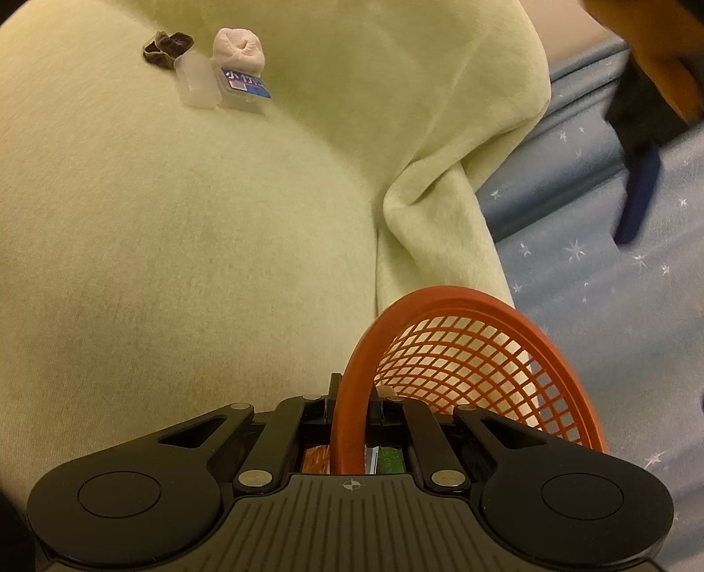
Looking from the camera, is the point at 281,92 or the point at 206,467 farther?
the point at 281,92

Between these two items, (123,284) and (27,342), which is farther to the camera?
(123,284)

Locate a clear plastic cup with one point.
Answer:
[197, 84]

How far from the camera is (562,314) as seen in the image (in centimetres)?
45.3

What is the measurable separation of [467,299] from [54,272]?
10.27 inches

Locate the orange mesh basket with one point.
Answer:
[475,352]

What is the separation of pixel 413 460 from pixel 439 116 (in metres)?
0.487

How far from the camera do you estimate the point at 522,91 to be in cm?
34.2

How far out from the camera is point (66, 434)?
15.5 cm

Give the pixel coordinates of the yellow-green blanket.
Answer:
[197,241]

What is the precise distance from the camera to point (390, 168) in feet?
1.515

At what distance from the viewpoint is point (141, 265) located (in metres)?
0.243

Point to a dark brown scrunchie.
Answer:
(167, 48)

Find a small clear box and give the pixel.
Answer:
(244, 87)

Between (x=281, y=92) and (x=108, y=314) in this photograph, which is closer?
(x=108, y=314)

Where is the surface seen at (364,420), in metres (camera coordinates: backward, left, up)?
(-0.092, -0.015, -0.032)

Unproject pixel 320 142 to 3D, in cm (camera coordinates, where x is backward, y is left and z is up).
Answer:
(-46.9, -1.2, 26.1)

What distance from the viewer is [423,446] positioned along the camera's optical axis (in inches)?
2.65

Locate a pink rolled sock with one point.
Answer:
[238,49]

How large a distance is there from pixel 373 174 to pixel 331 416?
0.459 m

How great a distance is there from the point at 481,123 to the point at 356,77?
0.642 ft

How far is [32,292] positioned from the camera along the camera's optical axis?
0.167 meters

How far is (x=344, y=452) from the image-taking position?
85 millimetres
